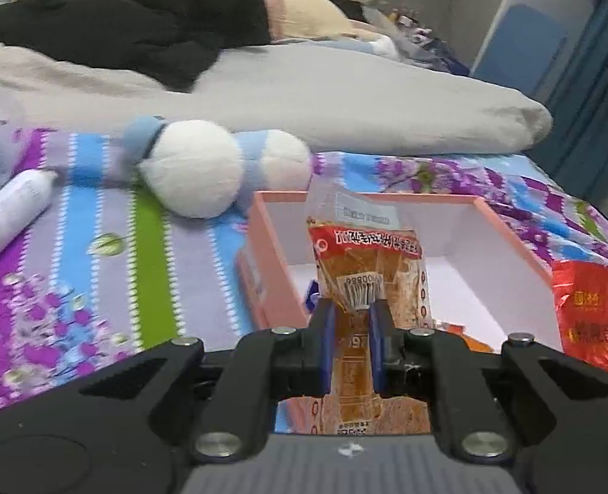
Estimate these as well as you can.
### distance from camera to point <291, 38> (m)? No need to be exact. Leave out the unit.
1.22

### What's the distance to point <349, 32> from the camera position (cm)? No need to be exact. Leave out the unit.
127

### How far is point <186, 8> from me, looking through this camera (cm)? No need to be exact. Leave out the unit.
86

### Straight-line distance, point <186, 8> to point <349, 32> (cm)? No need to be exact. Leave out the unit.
58

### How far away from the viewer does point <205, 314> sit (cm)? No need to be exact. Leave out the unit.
50

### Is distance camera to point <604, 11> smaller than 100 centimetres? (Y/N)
N

